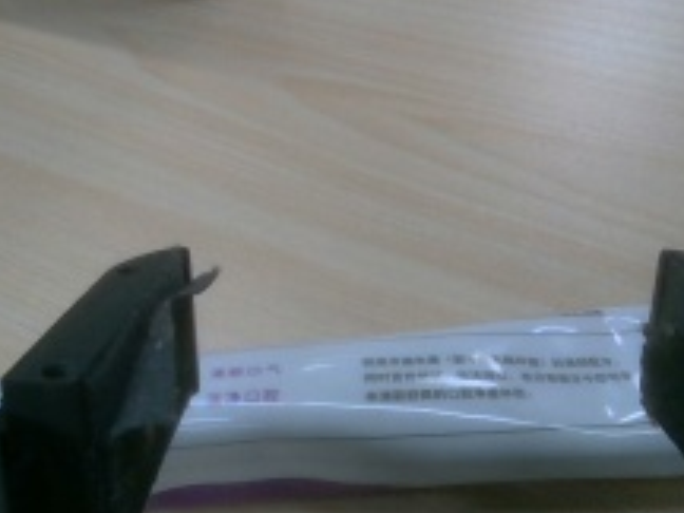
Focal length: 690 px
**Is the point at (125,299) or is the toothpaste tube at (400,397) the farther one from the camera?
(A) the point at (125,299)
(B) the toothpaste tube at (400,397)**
B

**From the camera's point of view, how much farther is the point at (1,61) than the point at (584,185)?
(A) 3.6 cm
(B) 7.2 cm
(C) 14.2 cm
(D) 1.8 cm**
B

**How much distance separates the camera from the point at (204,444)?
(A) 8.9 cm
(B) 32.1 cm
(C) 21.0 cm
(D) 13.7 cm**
D

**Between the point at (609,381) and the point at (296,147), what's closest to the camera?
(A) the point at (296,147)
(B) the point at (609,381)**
B

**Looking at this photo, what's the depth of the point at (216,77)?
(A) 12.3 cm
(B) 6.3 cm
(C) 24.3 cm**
C

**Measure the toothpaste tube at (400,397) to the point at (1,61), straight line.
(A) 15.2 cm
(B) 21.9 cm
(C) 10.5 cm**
B

